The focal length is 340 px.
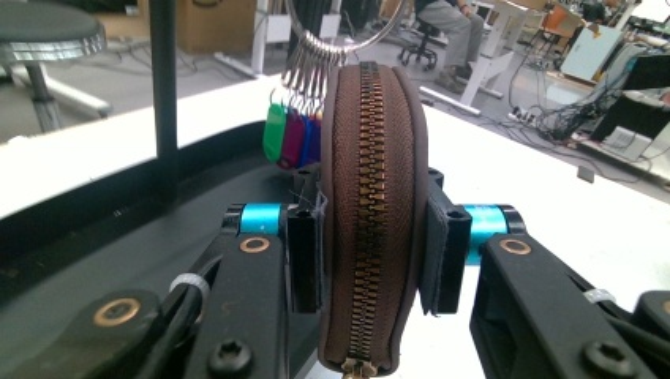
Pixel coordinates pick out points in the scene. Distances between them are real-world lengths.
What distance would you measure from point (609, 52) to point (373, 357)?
3769 mm

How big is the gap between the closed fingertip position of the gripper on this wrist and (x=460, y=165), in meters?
0.295

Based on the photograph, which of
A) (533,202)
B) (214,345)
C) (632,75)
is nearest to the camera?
(214,345)

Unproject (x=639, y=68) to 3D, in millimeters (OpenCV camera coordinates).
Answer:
(1922, -765, 2155)

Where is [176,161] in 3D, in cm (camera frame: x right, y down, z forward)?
(-10.2, -1.8, 22.0)

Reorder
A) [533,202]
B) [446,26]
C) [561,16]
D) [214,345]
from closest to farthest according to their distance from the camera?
[214,345]
[533,202]
[446,26]
[561,16]

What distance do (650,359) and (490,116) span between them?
281.8cm

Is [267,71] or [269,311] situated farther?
[267,71]

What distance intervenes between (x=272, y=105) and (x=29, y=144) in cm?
20.3

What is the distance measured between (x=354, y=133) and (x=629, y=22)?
3.948 metres

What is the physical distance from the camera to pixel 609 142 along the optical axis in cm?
230.1

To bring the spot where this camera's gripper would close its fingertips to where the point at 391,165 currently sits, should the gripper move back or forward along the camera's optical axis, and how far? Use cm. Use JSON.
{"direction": "back", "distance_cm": 3.0}

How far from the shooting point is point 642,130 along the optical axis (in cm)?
218.5

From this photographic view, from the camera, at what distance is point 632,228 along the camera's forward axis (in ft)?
1.140

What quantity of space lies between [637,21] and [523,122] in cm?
141.4

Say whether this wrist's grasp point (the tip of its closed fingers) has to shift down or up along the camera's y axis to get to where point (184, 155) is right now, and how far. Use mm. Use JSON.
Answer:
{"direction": "up", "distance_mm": 31}

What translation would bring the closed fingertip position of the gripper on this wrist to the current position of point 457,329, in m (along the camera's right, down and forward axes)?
(0.062, 0.075, 0.088)

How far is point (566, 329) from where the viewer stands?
0.049m

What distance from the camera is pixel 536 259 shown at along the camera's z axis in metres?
0.068

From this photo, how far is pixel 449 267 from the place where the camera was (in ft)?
0.254

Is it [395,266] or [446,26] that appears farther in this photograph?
[446,26]

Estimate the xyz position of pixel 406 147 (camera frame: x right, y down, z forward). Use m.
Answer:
(0.018, -0.010, 0.086)

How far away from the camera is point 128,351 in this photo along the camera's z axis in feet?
0.160

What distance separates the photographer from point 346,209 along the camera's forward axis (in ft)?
0.278

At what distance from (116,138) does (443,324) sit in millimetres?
306

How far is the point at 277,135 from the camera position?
25.3 centimetres
